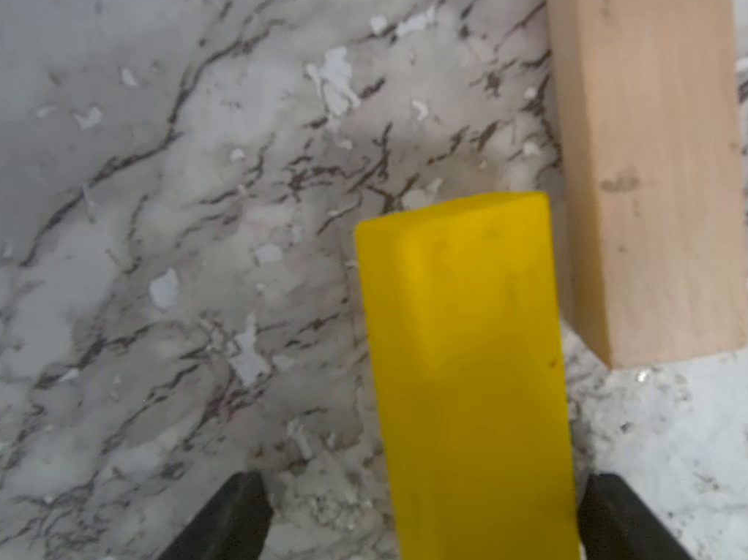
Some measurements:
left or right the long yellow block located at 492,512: right
